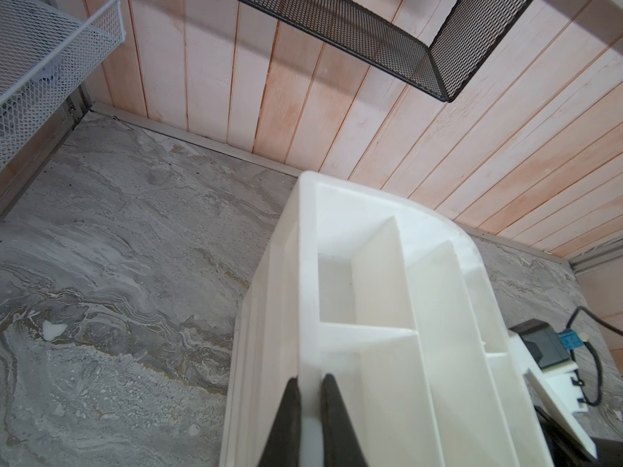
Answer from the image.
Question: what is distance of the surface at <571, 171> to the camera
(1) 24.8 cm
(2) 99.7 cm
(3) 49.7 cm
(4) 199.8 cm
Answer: 3

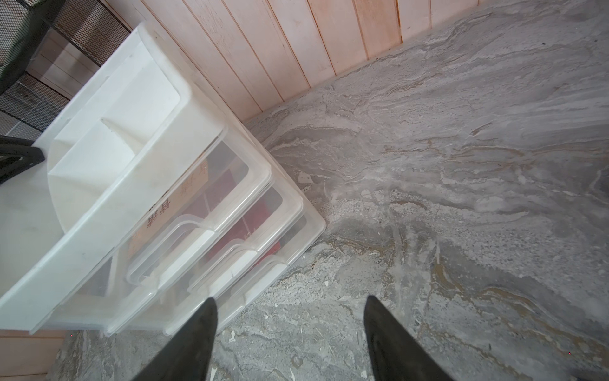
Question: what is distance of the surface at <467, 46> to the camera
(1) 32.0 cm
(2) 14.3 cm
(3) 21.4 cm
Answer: 1

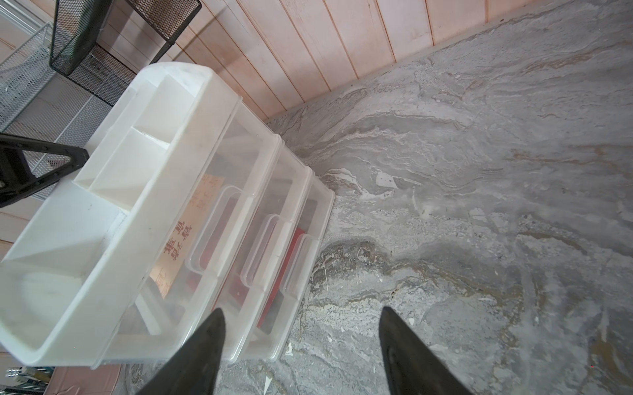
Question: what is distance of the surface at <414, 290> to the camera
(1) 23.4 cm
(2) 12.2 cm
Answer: 1

